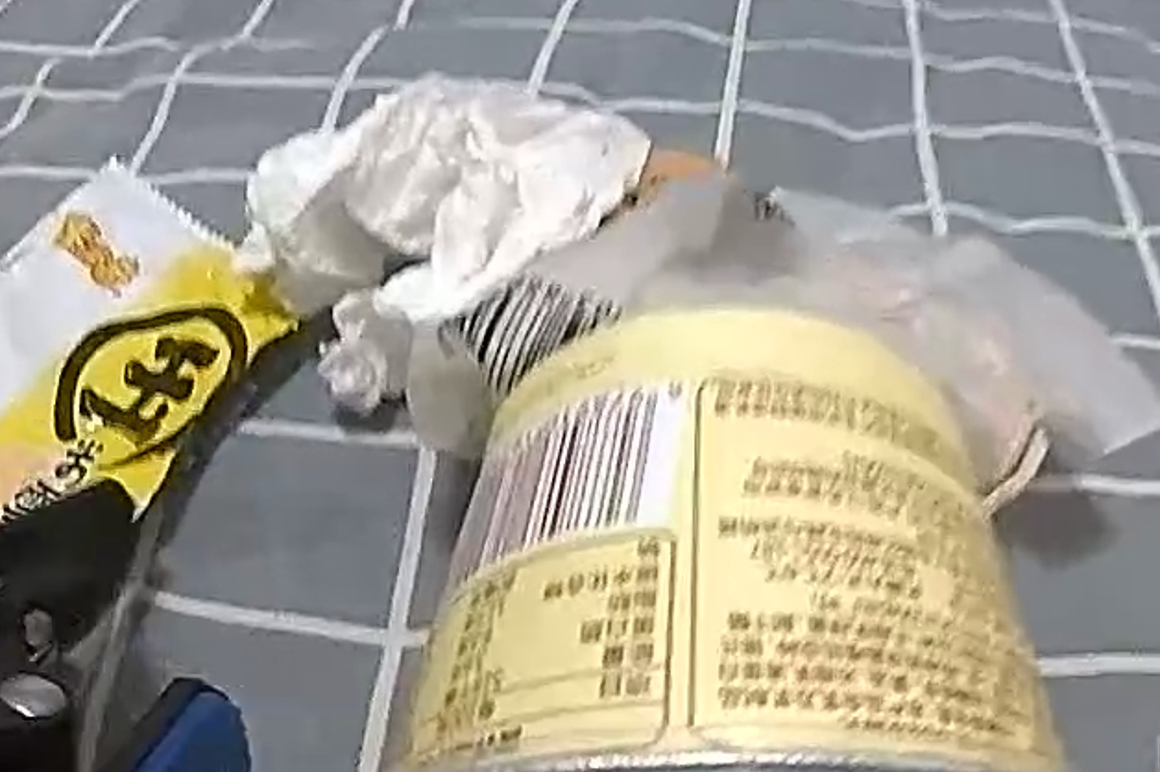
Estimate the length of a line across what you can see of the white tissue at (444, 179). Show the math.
Actual span ≈ 6.4 cm
Edges: (292, 307), (544, 96)
Apparent span = √((544 - 292)² + (307 - 96)²) = 329 px
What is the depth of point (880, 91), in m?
0.29
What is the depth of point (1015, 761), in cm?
9.4
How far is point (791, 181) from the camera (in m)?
0.26
